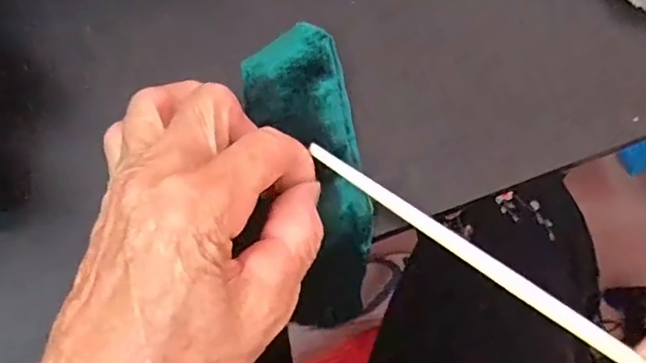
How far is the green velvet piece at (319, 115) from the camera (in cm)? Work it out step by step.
Endpoints: (310, 24), (301, 325)
Actual span ≈ 12.1 cm
Span in the image = √((310 − 301)² + (325 − 24)²) = 301 px
Focal length ≈ 580 px
Depth = focal length × actual span / span in the image = 580 × 12.1 / 301 = 23.3 cm
